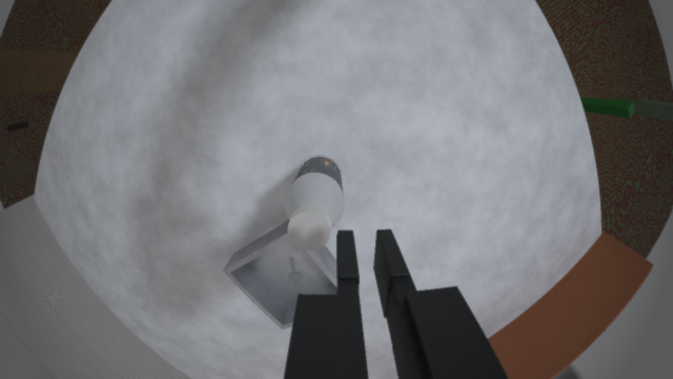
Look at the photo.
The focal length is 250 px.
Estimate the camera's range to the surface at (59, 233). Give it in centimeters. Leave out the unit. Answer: 35.2
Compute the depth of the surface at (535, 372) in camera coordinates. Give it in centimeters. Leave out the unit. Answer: 28.7
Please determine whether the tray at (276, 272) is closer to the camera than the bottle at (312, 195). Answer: Nope
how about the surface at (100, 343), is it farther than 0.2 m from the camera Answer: Yep
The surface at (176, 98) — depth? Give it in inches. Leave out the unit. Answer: 11.0
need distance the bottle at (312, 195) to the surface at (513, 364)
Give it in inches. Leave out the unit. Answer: 21.9
